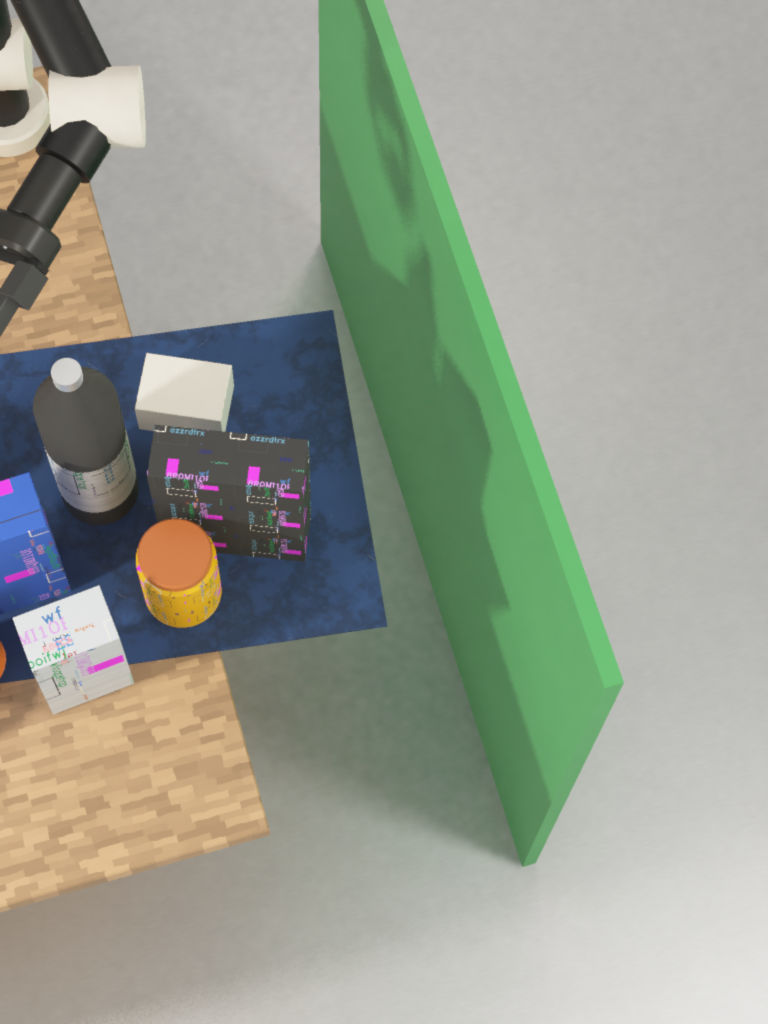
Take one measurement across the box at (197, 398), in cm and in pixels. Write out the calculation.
True size ~ 10.4 cm
Opposite edges: (139, 390), (230, 403)
Size in pixels = sqrt((230 - 139)**2 + (403 - 390)**2) = 92 px
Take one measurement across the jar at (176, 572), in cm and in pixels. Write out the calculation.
True size ~ 8.2 cm
Opposite edges: (140, 579), (217, 566)
Size in pixels = sqrt((217 - 140)**2 + (579 - 566)**2) = 78 px
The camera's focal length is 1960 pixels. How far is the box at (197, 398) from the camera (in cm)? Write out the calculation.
Distance from the camera = focal length * true size / size in pixels = 1960 * 10.4 / 92 = 221.6 cm
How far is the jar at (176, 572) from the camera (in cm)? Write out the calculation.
Distance from the camera = focal length * true size / size in pixels = 1960 * 8.2 / 78 = 206.1 cm
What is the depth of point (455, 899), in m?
2.72
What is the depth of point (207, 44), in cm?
321.9
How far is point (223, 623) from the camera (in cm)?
218.6
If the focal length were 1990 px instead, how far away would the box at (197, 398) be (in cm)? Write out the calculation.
Distance from the camera = focal length * true size / size in pixels = 1990 * 10.4 / 92 = 225.0 cm
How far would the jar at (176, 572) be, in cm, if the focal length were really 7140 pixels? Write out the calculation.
Distance from the camera = focal length * true size / size in pixels = 7140 * 8.2 / 78 = 750.6 cm
